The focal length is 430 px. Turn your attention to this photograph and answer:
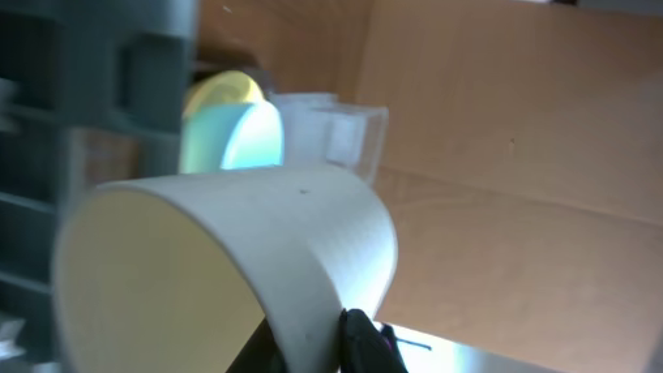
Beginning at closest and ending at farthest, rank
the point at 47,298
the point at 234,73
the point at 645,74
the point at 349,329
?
1. the point at 349,329
2. the point at 47,298
3. the point at 234,73
4. the point at 645,74

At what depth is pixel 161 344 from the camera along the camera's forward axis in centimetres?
13.4

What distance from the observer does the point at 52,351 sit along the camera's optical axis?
155 millimetres

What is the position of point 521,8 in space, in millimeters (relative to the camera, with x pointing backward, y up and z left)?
(-890, 370, -393)

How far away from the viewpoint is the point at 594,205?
3.093 feet

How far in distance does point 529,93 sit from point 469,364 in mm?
3059

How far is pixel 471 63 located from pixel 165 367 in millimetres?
937

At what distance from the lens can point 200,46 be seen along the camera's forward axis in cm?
30.0

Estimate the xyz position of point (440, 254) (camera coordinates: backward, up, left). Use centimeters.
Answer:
(-104.5, -16.5, -26.3)

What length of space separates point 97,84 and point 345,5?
2.094 ft

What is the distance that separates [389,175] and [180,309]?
91.4 cm

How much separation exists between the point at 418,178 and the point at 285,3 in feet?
2.146

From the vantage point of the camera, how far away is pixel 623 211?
0.932 meters

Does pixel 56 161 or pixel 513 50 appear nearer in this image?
pixel 56 161

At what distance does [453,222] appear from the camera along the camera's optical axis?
102.1 centimetres

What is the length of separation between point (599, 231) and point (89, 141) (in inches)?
41.73

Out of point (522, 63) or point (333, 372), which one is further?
point (522, 63)

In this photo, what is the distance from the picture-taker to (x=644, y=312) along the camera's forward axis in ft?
3.180

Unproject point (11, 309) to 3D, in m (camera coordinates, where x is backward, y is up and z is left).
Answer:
(-0.154, -0.047, 0.122)

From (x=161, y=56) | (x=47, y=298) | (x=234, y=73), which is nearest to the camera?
(x=161, y=56)

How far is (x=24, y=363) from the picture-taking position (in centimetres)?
15.7

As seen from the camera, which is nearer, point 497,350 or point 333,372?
point 333,372

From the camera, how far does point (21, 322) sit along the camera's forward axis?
155 mm
